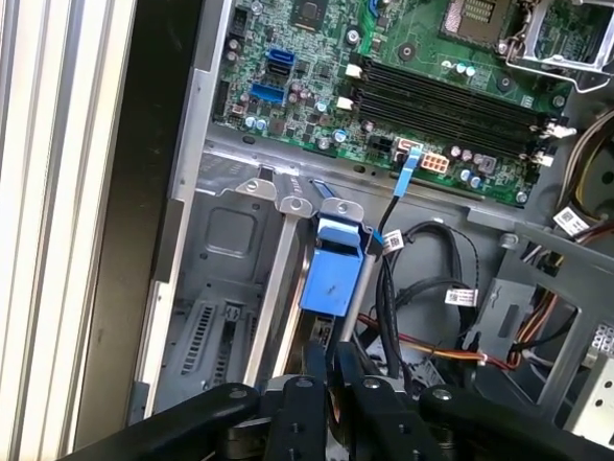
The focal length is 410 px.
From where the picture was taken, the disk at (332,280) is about 17.2 centimeters away.
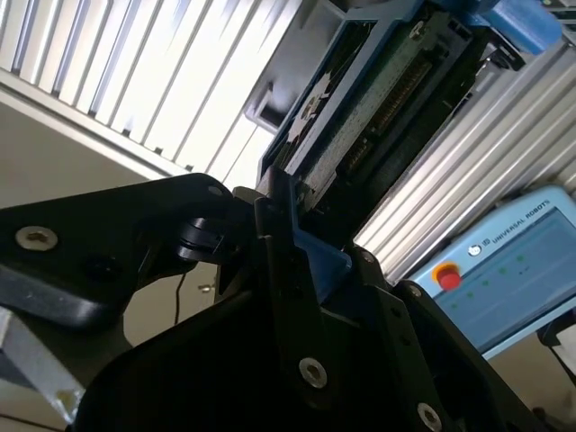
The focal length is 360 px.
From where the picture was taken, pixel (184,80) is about 38.3 centimeters away.
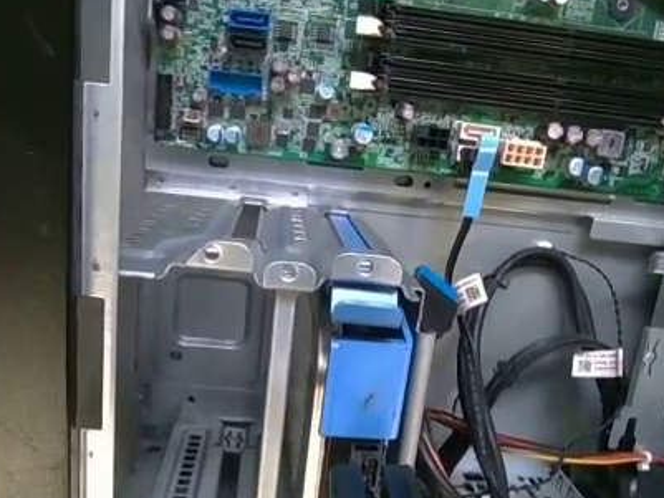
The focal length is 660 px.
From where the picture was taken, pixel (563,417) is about 34.8 centimeters away.
